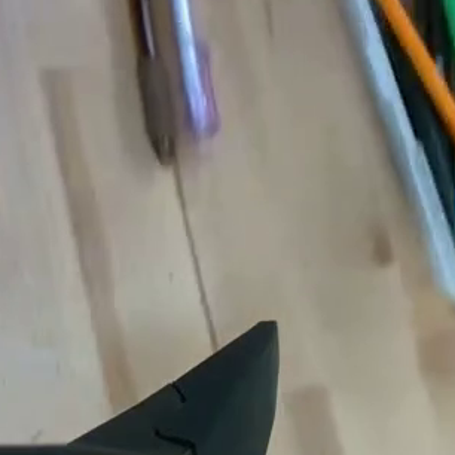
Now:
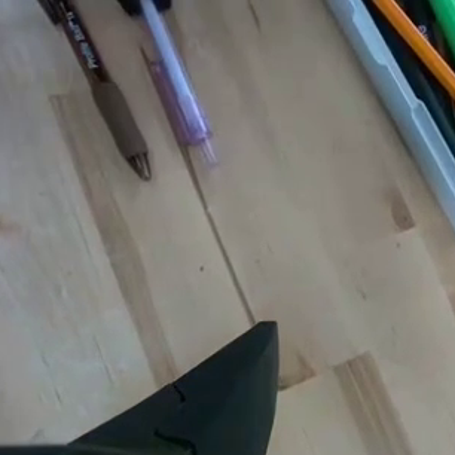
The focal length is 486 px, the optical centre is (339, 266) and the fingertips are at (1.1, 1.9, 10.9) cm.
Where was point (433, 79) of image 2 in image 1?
[439, 118]
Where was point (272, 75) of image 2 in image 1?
[276, 82]
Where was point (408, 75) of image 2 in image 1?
[410, 107]
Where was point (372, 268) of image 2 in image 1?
[343, 300]
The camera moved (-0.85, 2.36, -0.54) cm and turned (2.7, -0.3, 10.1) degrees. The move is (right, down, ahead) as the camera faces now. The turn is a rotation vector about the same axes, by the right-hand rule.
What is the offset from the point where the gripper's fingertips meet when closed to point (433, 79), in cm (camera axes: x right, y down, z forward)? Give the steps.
Match in image 1: (439, 118)
Lens distortion: small
With the camera's turn undone = (439, 118) rotated by (-2.7, 0.3, -10.1) degrees = (415, 127)
Disparity in y = 127 − 79 = 48 px
Pixels from centre = 127 − 266 = -139 px
Depth = (focal length × move down − pixels from centre × move ahead) ÷ disparity = (486 × 2.36 − (-139) × (-0.54)) ÷ 48 = (1146.96 − 75.06) ÷ 48 = 1071.9 ÷ 48 = 22.3 cm
Right of the camera = (x − centre x) × depth ÷ focal length = (433 − 339) × 22.3 ÷ 486 = 4.3 cm
Down from the camera = (y − centre y) × depth ÷ focal length = (79 − 266) × 22.3 ÷ 486 = -8.6 cm
From the fingertips = (right, down, depth) − fingertips = (4.3, -8.6, 22.3) − (1.1, 1.9, 10.9) = (3.2, -10.5, 11.4) cm
Between the fingers? no
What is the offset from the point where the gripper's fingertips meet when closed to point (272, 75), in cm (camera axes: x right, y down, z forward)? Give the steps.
Match in image 1: (276, 82)
Lens distortion: small
With the camera's turn undone = (276, 82) rotated by (-2.7, 0.3, -10.1) degrees = (251, 121)
Disparity in y = 121 − 75 = 46 px
Pixels from centre = 121 − 266 = -145 px
Depth = (focal length × move down − pixels from centre × move ahead) ÷ disparity = (486 × 2.36 − (-145) × (-0.54)) ÷ 46 = (1146.96 − 78.3) ÷ 46 = 1068.66 ÷ 46 = 23.2 cm
Right of the camera = (x − centre x) × depth ÷ focal length = (272 − 339) × 23.2 ÷ 486 = -3.2 cm
Down from the camera = (y − centre y) × depth ÷ focal length = (75 − 266) × 23.2 ÷ 486 = -9.1 cm
From the fingertips = (right, down, depth) − fingertips = (-3.2, -9.1, 23.2) − (1.1, 1.9, 10.9) = (-4.3, -11.0, 12.3) cm
Between the fingers? no
